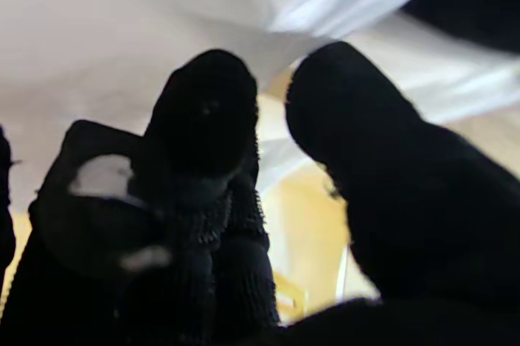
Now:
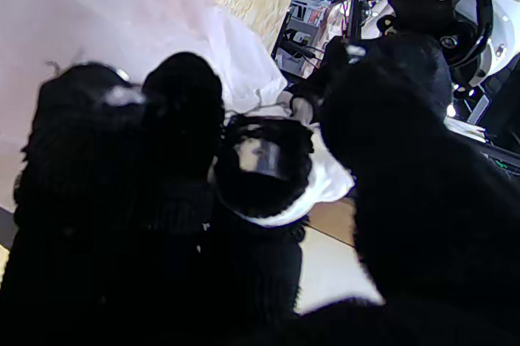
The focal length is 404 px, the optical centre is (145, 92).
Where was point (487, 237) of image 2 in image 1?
on the gripper
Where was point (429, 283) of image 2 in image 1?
on the gripper
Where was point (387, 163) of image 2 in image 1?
on the gripper
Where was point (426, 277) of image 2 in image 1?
on the gripper
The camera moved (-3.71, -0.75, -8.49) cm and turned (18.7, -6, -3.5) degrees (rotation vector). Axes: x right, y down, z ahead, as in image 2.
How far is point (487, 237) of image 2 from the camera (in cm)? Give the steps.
Same point in image 1: it moves with the camera, so can't triangulate
Depth ≈ 4.9 cm
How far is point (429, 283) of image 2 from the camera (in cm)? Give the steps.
Same point in image 1: it moves with the camera, so can't triangulate
Depth ≈ 5.2 cm
